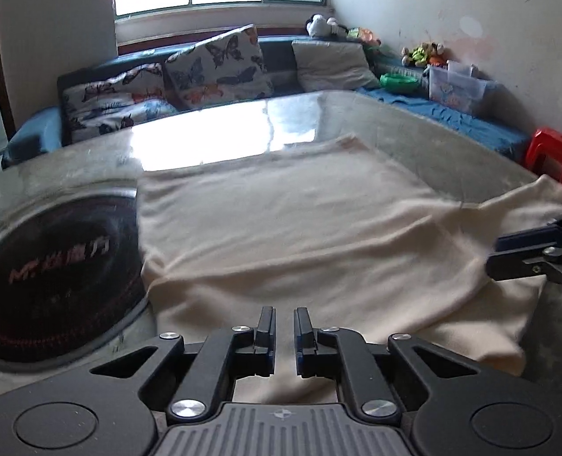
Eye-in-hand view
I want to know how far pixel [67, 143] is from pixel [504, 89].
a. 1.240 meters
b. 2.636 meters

b.

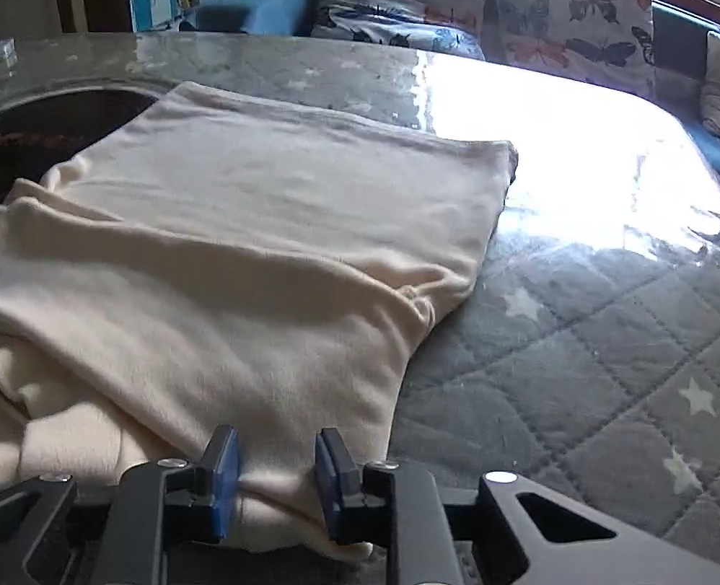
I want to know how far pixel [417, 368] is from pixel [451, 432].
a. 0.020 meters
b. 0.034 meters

b.

